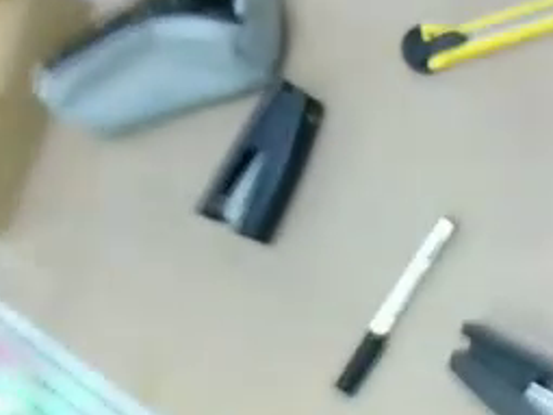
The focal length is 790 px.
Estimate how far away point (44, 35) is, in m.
0.702
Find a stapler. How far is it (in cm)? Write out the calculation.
Pixel: (246, 198)
Edges: (233, 226), (301, 90)
Size in pixels = √((301 − 233)² + (226 − 90)²) = 152 px
True size ≈ 11.0 cm
Distance from the camera = focal length × true size / size in pixels = 790 × 11.0 / 152 = 57.2 cm
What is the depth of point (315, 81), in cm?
59.0
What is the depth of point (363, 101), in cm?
56.4
